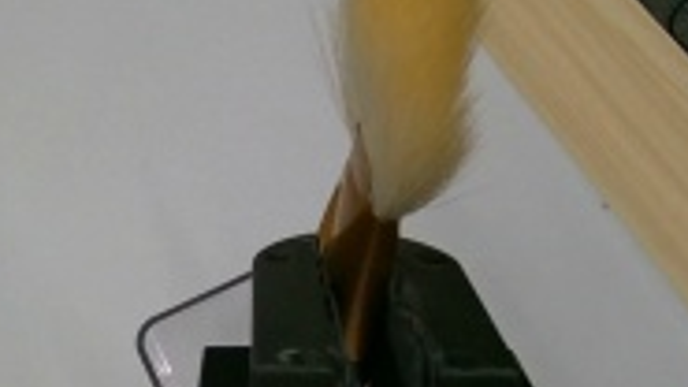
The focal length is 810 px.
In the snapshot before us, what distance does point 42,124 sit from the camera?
0.365 metres

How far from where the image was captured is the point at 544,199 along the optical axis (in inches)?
14.31

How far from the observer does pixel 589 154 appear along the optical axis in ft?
1.332

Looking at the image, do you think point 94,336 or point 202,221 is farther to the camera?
point 202,221

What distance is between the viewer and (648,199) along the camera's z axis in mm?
397

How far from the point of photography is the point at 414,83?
83mm

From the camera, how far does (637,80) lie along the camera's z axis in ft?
1.403

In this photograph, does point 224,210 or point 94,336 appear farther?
point 224,210

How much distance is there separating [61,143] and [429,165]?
1.015 ft

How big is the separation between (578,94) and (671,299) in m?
0.121

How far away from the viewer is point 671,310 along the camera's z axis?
34.4 cm

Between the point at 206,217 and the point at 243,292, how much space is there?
0.422 ft

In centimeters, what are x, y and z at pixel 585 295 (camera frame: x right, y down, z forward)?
(9.9, 4.3, 34.3)

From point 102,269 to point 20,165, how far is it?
67 mm

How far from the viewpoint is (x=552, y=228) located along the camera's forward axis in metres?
0.357

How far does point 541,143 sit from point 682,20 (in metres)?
1.360

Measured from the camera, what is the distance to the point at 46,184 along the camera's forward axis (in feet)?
1.148

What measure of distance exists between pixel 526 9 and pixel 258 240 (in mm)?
203

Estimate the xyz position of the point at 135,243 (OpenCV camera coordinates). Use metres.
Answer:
(-0.089, 0.022, 0.338)

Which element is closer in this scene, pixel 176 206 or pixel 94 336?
pixel 94 336

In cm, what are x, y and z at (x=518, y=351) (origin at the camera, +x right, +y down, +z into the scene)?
(6.9, 6.4, 32.9)
